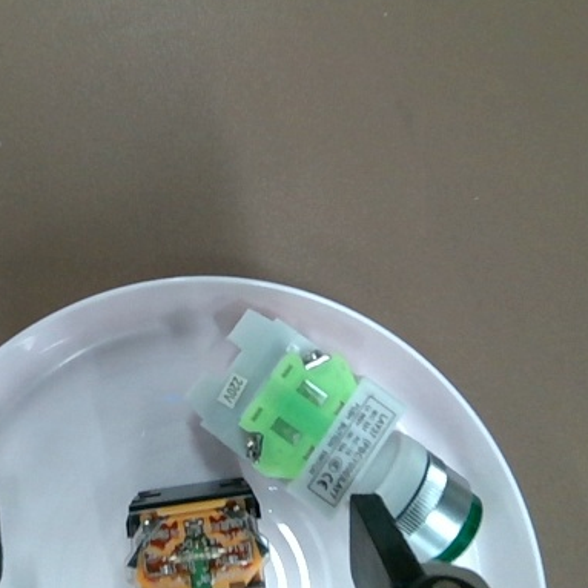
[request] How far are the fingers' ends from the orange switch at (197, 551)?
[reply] roughly 16 mm
